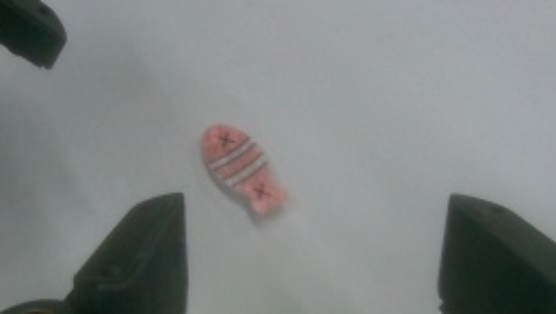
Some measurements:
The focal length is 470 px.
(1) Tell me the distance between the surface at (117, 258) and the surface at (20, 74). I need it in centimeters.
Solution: ~21.8 cm
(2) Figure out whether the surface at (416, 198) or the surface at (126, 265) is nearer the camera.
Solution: the surface at (126, 265)
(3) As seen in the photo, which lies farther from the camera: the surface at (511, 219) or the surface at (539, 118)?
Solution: the surface at (539, 118)
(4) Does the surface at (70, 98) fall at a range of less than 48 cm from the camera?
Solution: yep
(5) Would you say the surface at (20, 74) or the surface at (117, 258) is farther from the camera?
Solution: the surface at (20, 74)
